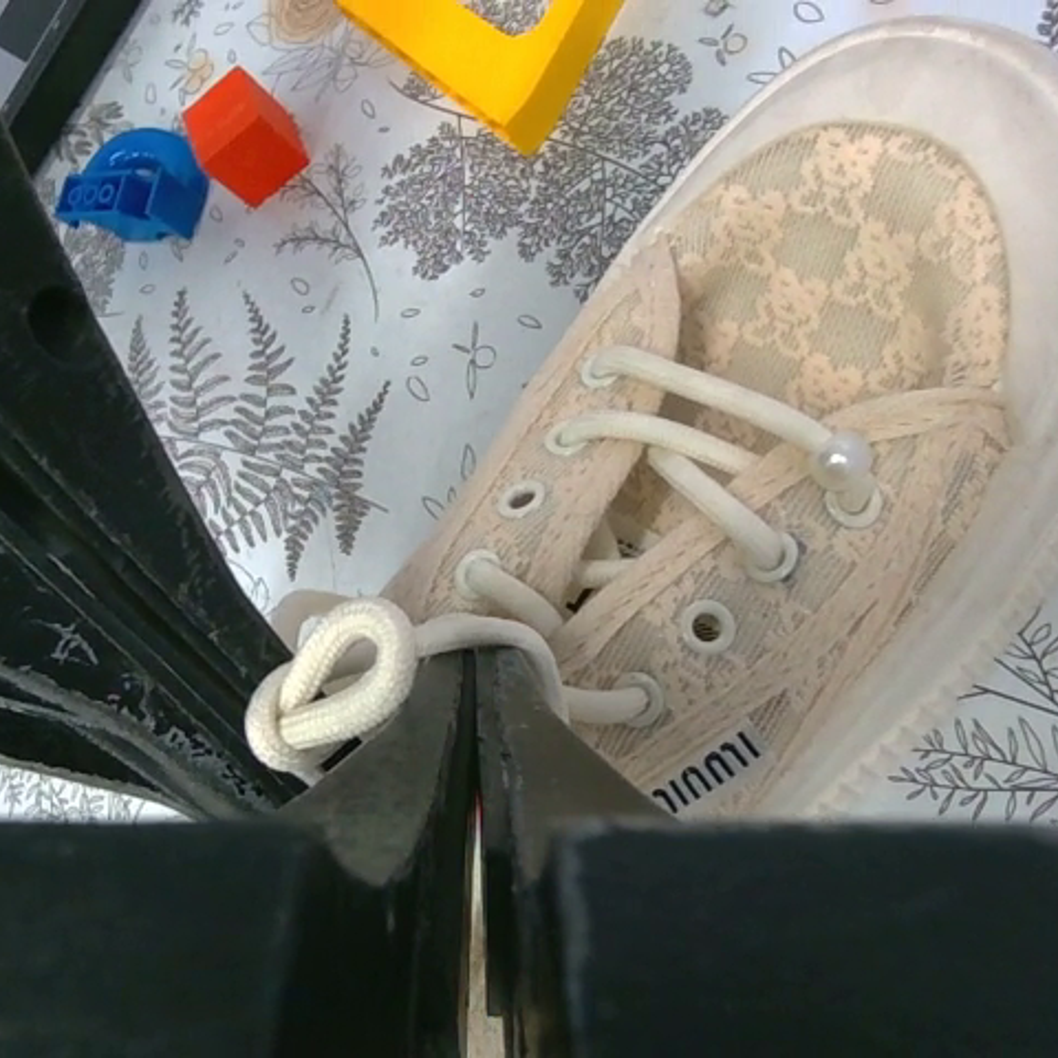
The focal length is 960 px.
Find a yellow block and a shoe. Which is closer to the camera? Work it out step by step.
Yellow block: at (510, 76), depth ~ 25.0 cm
Shoe: at (768, 516), depth ~ 15.2 cm
Depths: 15.2 < 25.0
Answer: shoe
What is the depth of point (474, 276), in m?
0.261
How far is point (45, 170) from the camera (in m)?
0.366
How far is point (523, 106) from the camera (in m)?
0.248
